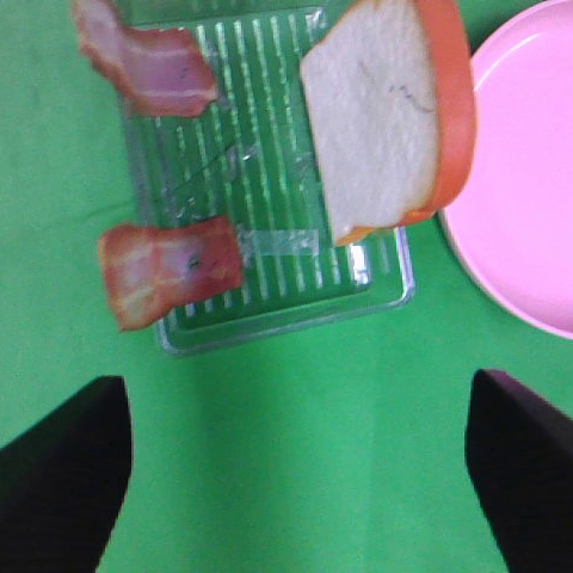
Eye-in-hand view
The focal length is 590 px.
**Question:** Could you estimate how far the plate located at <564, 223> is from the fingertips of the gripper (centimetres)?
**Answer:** 31.2

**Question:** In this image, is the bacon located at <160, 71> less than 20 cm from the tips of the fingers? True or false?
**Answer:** False

